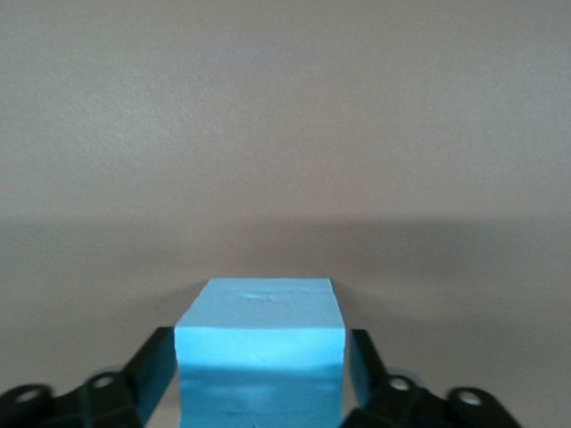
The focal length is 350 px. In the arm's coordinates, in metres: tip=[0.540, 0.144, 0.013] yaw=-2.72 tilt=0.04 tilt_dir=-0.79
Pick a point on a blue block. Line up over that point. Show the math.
Blue block: at (260, 352)
Where the gripper would land: (265, 340)
Offset right in the image ≈ 0.002 m
Offset up in the image ≈ 0.017 m (measured parallel to the ground, though from here the point appears below the landing spot)
Image right, in the arm's axes = (cos(yaw), sin(yaw)) = (cos(-2.72), sin(-2.72)) = (-0.912, -0.409)
Image up, in the arm's axes = (-sin(yaw), cos(yaw)) = (0.409, -0.912)
Move = offset right × image right + offset up × image up = 0.002 × (-0.912, -0.409) + 0.017 × (0.409, -0.912) = (0.005, -0.016) m
Target = tip + move = (0.540, 0.144) + (0.005, -0.016) = (0.545, 0.128) m
Length of the move = √(0.005² + (-0.016)²) = 0.017 m
Lined up already (within 0.02 m)? 0.017 < 0.02, so yes
